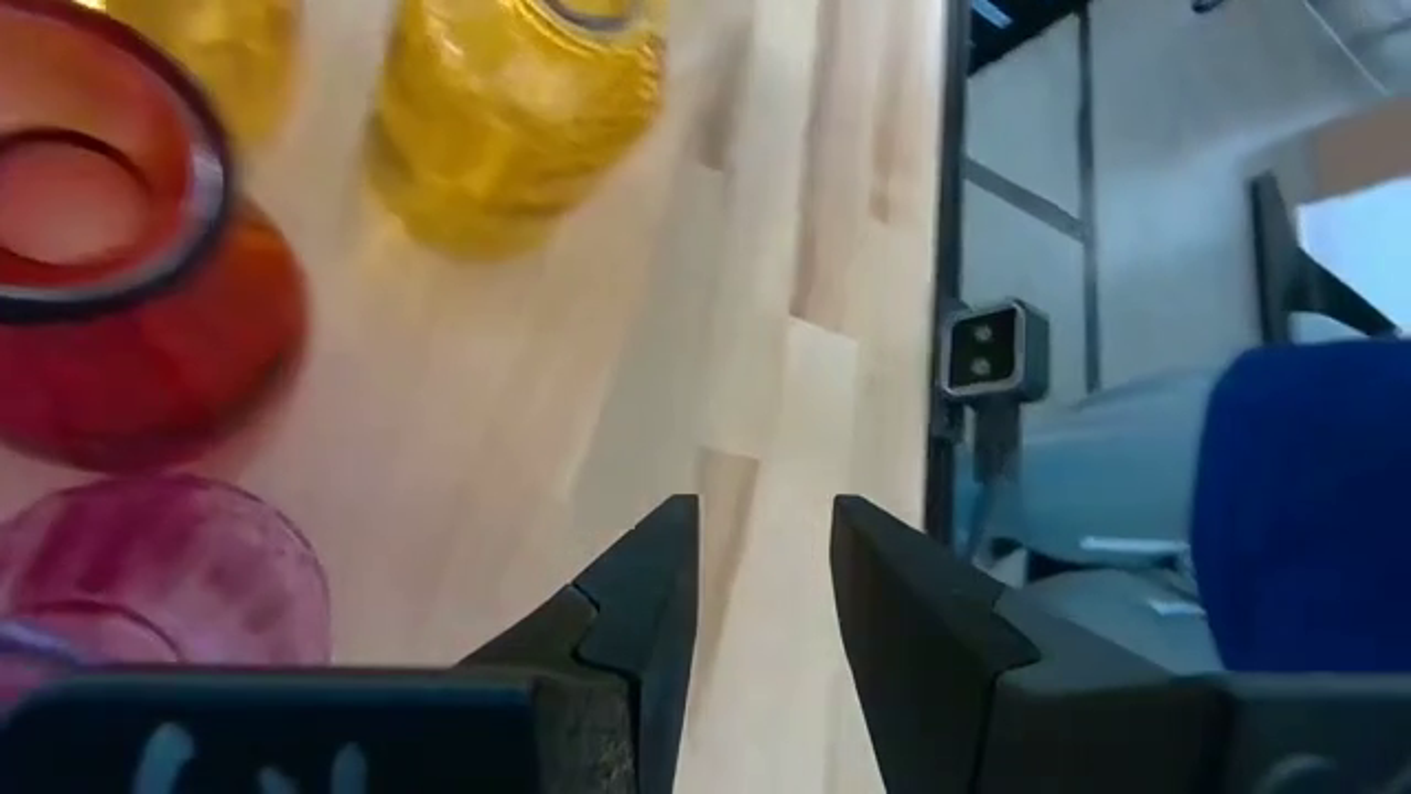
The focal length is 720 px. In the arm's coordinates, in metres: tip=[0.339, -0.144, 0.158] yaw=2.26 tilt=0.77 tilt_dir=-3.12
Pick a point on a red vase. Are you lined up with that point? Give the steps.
Red vase: at (148, 267)
Where the gripper would land, going straight down: (533, 552)
Gap right in the picture ≈ -0.086 m
Gap up in the picture ≈ 0.034 m
Picture right, in the arm's axes = (cos(yaw), sin(yaw)) = (cos(2.26), sin(2.26)) = (-0.636, 0.772)
Picture up, in the arm's axes = (-sin(yaw), cos(yaw)) = (-0.772, -0.636)
Move = gap right × picture right + gap up × picture up = -0.086 × (-0.636, 0.772) + 0.034 × (-0.772, -0.636) = (0.028, -0.088) m
New position = tip + move = (0.339, -0.144) + (0.028, -0.088) = (0.367, -0.232) m
Distance to move = √(0.028² + (-0.088)²) = 0.092 m
Lined up (within 0.02 m)? 0.092 ≥ 0.02, so no
